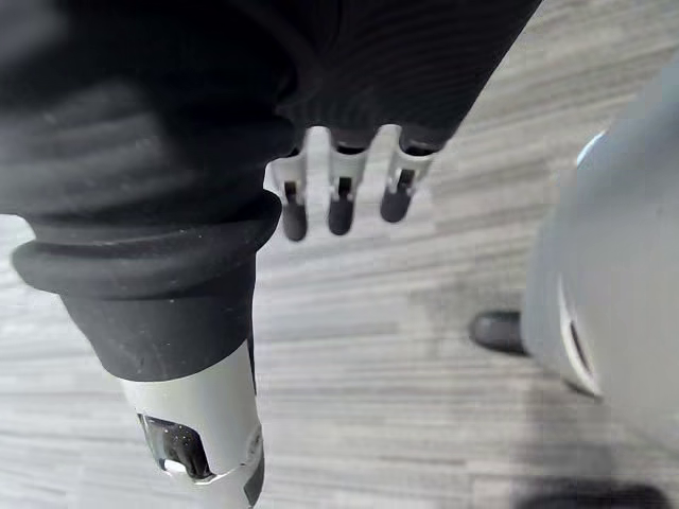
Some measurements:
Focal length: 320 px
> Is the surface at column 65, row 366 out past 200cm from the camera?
no
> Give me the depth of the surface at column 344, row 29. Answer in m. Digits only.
0.062
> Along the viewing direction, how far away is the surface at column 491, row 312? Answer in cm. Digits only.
53.4
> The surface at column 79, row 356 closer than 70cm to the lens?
no
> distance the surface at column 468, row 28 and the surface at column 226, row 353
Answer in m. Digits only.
0.089
